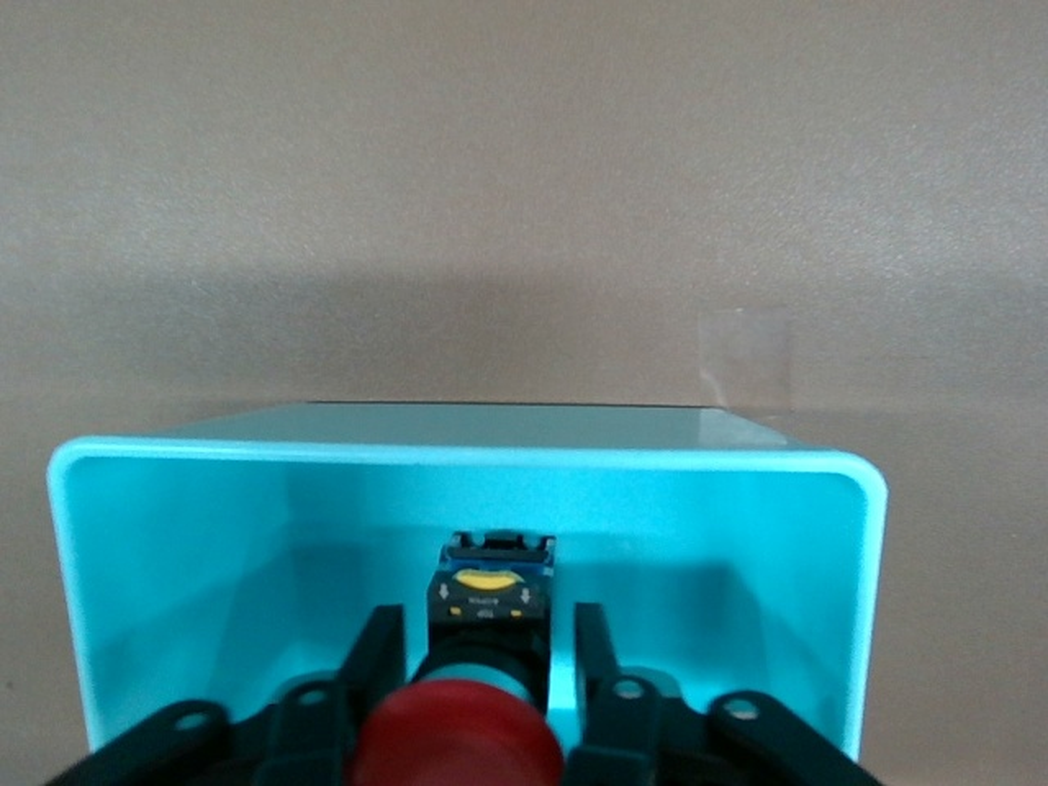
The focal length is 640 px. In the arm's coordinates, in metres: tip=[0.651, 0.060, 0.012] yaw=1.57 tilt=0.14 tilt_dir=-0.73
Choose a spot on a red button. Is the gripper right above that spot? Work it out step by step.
Red button: at (459, 740)
Going straight down, the gripper lands at: (504, 585)
Gap right in the image ~ 0.004 m
Gap up in the image ~ 0.016 m, ignoring height (the point only appears below the landing spot because of the viewpoint)
Image right, in the arm's axes = (cos(yaw), sin(yaw)) = (cos(1.57), sin(1.57)) = (0.001, 1.000)
Image up, in the arm's axes = (-sin(yaw), cos(yaw)) = (-1.000, 0.001)
Move = gap right * image right + gap up * image up = 0.004 * (0.001, 1.000) + 0.016 * (-1.000, 0.001) = (-0.016, 0.004) m
Target = tip + move = (0.651, 0.060) + (-0.016, 0.004) = (0.635, 0.064) m
Length of the move = sqrt((-0.016)**2 + 0.004**2) = 0.016 m
Lined up (within 0.02 m)? 0.016 < 0.02, so yes
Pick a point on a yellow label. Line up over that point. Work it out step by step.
Yellow label: at (482, 582)
Going straight down, the gripper lands at: (504, 585)
Gap right in the image ~ 0.001 m
Gap up in the image ~ 0.022 m
Image right, in the arm's axes = (cos(yaw), sin(yaw)) = (cos(1.57), sin(1.57)) = (0.001, 1.000)
Image up, in the arm's axes = (-sin(yaw), cos(yaw)) = (-1.000, 0.001)
Move = gap right * image right + gap up * image up = 0.001 * (0.001, 1.000) + 0.022 * (-1.000, 0.001) = (-0.022, 0.001) m
Target = tip + move = (0.651, 0.060) + (-0.022, 0.001) = (0.629, 0.061) m
Length of the move = sqrt((-0.022)**2 + 0.001**2) = 0.022 m
Lined up before the move (within 0.02 m)? 0.022 >= 0.02, so no
